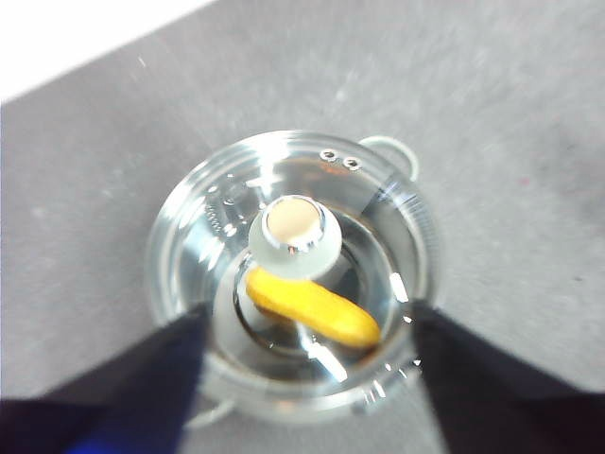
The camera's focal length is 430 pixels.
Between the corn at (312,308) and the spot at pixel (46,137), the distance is 0.458 m.
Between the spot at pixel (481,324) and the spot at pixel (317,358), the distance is 0.182 m.
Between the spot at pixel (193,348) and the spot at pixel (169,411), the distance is 0.016 m.
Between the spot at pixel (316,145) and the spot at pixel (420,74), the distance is 0.309 m.
